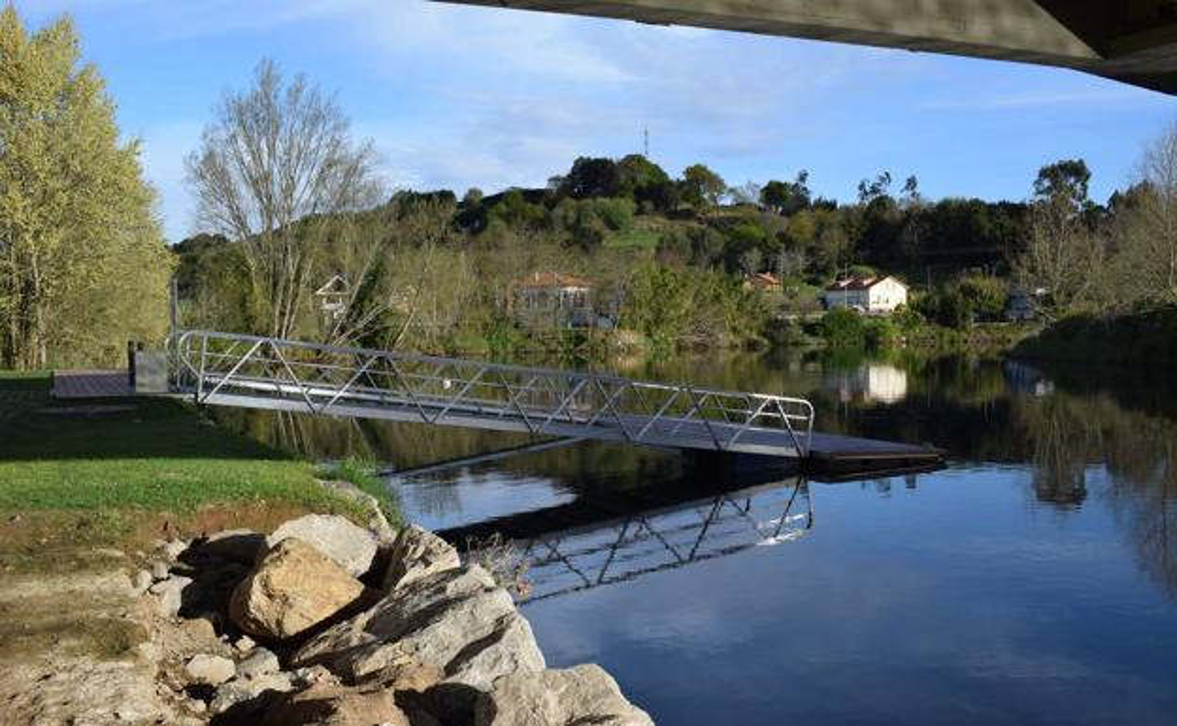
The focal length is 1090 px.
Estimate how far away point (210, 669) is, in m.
7.62
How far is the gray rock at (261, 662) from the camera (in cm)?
798.8
